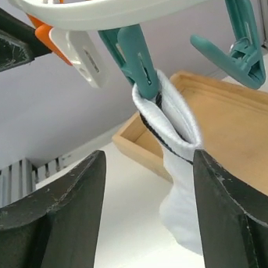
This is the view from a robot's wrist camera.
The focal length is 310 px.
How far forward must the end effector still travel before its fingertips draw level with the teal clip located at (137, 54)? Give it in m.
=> Roughly 0.045 m
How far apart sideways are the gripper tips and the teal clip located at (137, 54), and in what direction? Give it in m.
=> Left: 0.006 m
